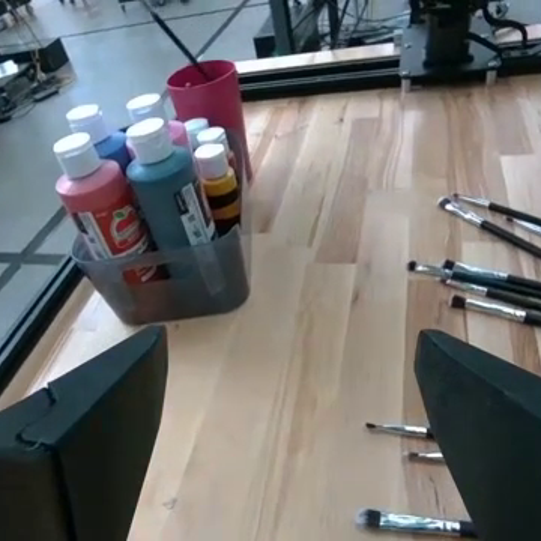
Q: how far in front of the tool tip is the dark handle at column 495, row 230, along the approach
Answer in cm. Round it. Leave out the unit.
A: 31
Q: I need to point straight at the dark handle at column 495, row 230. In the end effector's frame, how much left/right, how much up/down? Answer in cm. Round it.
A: 20 right, 5 down
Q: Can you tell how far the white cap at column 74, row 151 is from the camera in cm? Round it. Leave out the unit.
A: 34
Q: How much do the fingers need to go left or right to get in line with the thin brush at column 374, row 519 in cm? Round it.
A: 6 right
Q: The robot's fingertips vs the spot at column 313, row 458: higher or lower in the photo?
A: higher
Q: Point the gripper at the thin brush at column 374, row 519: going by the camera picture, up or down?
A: down
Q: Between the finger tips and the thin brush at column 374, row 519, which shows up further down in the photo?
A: the thin brush at column 374, row 519
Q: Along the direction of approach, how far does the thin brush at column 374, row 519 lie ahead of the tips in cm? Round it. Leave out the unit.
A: 11
